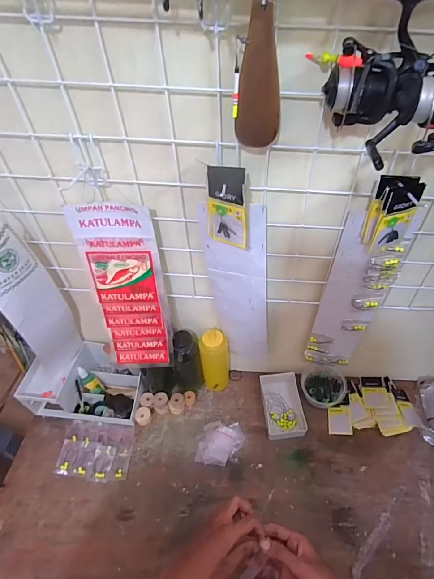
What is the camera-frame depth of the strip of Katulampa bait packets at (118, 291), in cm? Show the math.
Edges: (104, 202), (162, 367)
True size across the view ≈ 30.0 cm
Size in pixels = √((162 − 104)² + (367 − 202)²) = 175 px
Focal length ≈ 340 px
Distance = focal length × true size / size in pixels = 340 × 30.0 / 175 = 58.3 cm
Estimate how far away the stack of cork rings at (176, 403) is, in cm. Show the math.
Edges: (176, 392), (176, 415)
True size across the view ≈ 5.0 cm
Size in pixels = 415 − 392 = 23 px
Distance = focal length × true size / size in pixels = 340 × 5.0 / 23 = 73.9 cm
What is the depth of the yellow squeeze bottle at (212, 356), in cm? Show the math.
Edges: (211, 328), (220, 391)
True size across the view ≈ 14.1 cm
Size in pixels = √((220 − 211)² + (391 − 328)²) = 64 px
Distance = focal length × true size / size in pixels = 340 × 14.1 / 64 = 74.9 cm
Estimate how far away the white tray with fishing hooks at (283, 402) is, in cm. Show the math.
Edges: (277, 373), (288, 438)
True size across the view ≈ 15.2 cm
Size in pixels = √((288 − 277)² + (438 − 373)²) = 66 px
Distance = focal length × true size / size in pixels = 340 × 15.2 / 66 = 78.3 cm
